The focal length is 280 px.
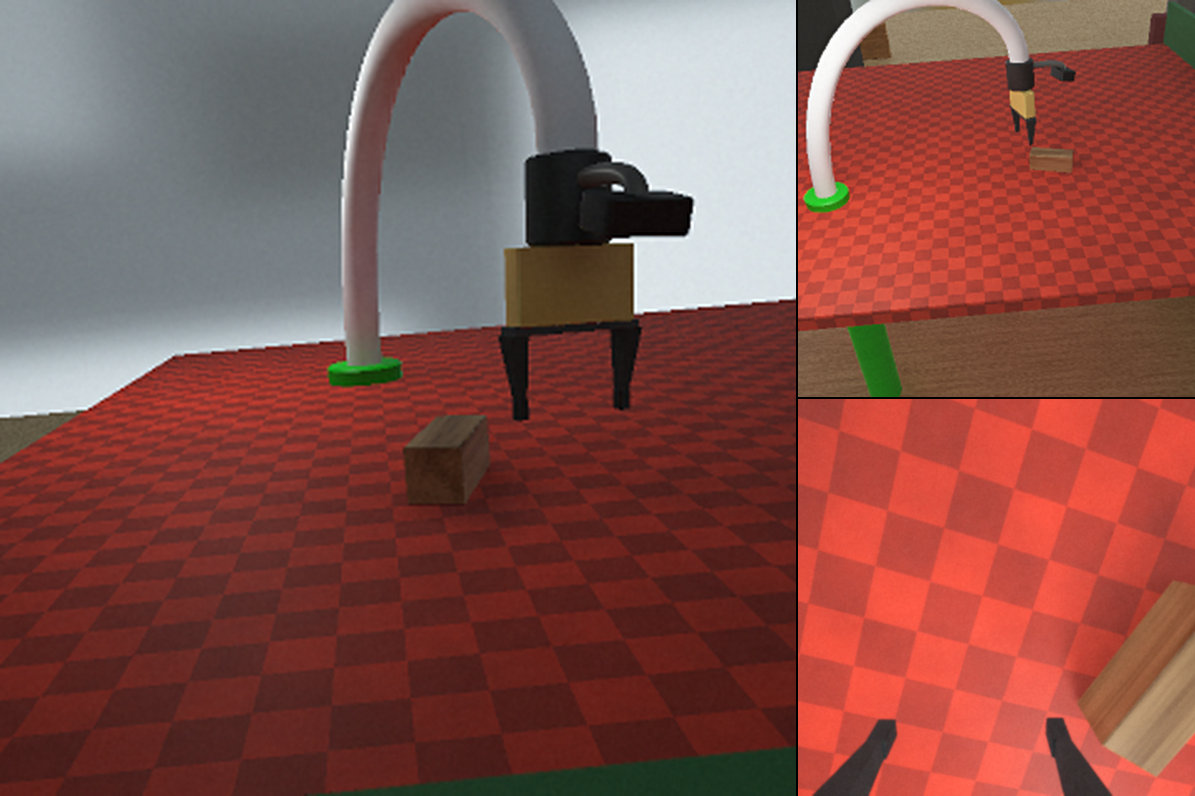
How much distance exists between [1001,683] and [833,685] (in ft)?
0.317

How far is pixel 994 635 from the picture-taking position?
164 mm

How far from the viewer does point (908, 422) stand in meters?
0.138

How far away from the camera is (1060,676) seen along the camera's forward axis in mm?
172

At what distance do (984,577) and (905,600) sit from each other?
45 millimetres

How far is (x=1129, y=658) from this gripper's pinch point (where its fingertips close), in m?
0.093

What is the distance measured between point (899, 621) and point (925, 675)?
0.035 m

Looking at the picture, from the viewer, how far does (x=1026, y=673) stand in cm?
17.0

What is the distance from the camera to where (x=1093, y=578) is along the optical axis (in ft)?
0.528

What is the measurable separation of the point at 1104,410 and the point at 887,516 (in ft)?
0.401

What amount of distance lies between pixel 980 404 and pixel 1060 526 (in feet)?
0.234

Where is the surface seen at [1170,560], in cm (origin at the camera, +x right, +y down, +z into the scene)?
(9.9, -2.1, 16.2)

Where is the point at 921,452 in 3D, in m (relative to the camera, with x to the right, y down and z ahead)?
(-0.037, -0.072, 0.142)

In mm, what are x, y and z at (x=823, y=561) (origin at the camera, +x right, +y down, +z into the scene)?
(-91, -19, 150)

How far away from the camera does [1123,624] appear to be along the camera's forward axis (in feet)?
0.550

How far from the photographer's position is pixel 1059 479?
0.148 metres

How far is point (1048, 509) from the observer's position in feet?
0.496

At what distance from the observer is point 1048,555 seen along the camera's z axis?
0.513 ft

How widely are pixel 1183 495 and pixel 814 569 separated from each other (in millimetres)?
202
